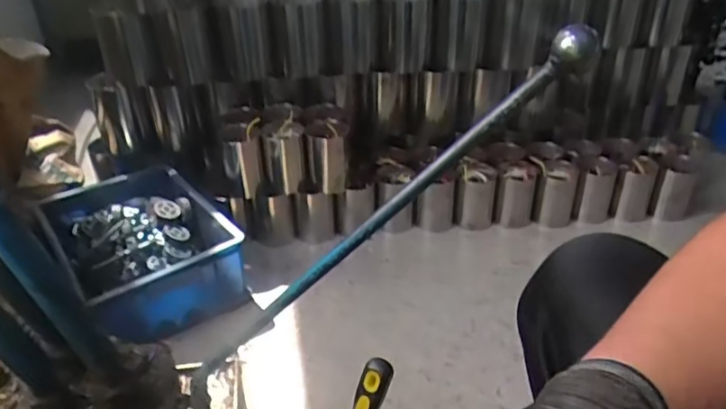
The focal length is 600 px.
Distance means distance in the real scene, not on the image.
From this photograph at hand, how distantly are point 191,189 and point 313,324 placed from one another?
15.29 inches

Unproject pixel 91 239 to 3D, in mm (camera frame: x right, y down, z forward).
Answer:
(-507, 65, 1112)

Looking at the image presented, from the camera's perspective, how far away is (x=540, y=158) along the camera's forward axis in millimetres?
1347

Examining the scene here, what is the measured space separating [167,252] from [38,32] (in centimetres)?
137.9

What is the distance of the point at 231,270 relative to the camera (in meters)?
1.101

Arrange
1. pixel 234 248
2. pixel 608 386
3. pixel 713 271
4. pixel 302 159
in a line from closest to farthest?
1. pixel 608 386
2. pixel 713 271
3. pixel 234 248
4. pixel 302 159

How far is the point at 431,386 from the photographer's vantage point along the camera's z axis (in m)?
0.975

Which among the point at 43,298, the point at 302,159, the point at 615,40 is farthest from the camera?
the point at 615,40

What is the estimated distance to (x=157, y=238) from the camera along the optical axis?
1.151 metres

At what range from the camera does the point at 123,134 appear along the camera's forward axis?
131.8 centimetres

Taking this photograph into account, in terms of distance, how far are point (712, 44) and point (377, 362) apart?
158.3 centimetres

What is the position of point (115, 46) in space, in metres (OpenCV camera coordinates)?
(-0.509, -0.325, 1.225)

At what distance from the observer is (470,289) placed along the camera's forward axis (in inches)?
45.20

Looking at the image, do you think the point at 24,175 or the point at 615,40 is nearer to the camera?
the point at 24,175

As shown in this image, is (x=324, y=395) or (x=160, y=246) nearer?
(x=324, y=395)

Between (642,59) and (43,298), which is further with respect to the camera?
(642,59)

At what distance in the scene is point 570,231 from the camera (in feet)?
4.384

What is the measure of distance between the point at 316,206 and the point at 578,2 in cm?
82.1

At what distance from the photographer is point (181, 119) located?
1.305 m

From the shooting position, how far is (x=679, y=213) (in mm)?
1321

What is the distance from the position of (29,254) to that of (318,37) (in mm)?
918

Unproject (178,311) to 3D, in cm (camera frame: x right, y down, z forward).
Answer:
(-32.7, 18.9, 105.7)

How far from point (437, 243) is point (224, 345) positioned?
0.483 meters
